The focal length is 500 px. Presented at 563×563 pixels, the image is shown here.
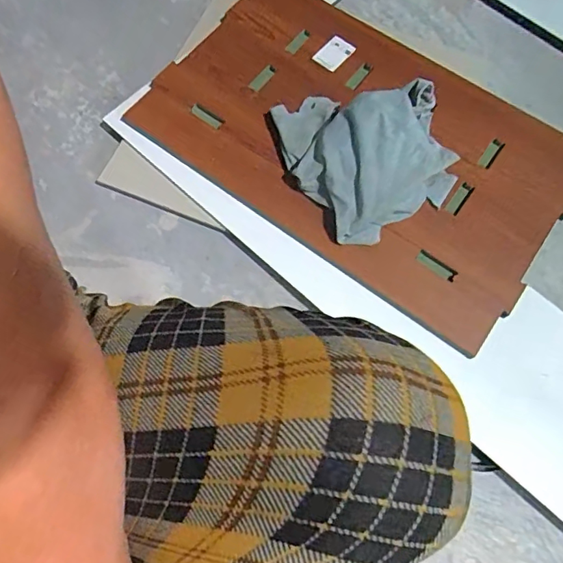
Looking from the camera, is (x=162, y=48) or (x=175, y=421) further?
(x=162, y=48)

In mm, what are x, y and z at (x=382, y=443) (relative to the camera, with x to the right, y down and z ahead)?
(36, 57, 178)

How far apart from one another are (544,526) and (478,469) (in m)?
0.089

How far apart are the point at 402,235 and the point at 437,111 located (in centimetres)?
19.7

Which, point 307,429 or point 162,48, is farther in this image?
point 162,48

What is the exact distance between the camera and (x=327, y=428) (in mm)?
181

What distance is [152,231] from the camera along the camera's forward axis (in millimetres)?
663

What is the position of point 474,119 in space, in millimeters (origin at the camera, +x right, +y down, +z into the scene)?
(265, -222, 673)

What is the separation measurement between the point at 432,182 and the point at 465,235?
0.256ft

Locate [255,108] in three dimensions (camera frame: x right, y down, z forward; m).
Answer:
(-0.036, -0.237, 0.667)

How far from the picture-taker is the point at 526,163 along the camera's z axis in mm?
643

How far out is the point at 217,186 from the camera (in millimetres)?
653

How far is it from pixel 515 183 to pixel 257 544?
0.587 meters

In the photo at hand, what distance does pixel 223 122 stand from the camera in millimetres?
664

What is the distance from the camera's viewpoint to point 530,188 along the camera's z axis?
63.6 centimetres

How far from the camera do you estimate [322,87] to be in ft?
2.247

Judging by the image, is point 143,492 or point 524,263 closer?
point 143,492

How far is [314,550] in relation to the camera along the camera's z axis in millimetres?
188

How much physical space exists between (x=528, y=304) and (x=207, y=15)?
1.990 ft

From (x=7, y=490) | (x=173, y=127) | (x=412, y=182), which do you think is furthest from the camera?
(x=173, y=127)

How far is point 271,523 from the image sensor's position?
190 mm

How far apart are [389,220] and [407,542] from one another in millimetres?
470

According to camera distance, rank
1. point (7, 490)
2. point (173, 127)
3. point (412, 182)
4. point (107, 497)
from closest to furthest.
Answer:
point (7, 490)
point (107, 497)
point (412, 182)
point (173, 127)
